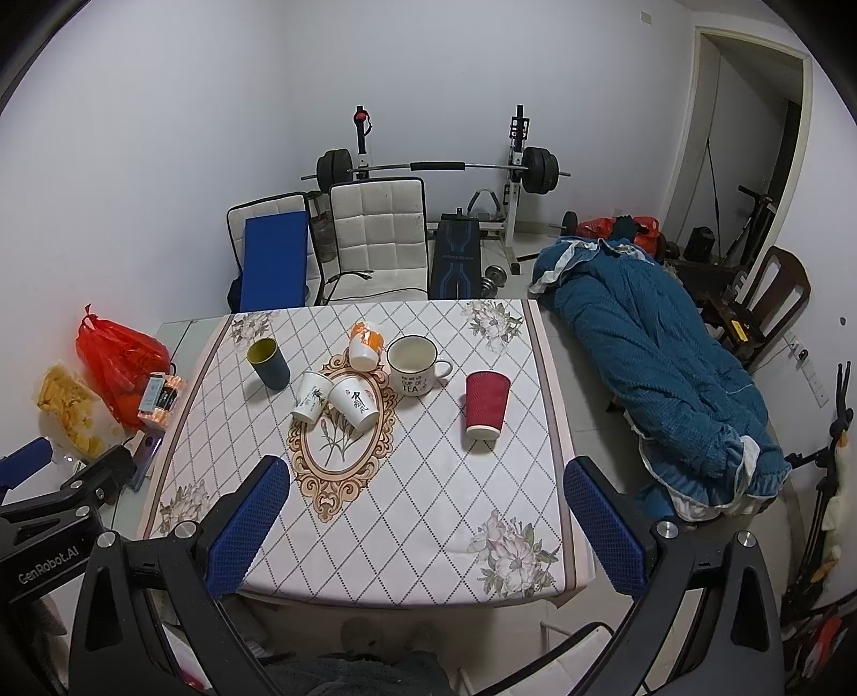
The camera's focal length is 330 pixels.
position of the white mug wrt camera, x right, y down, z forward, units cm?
-1.8, 0.3, 60.6
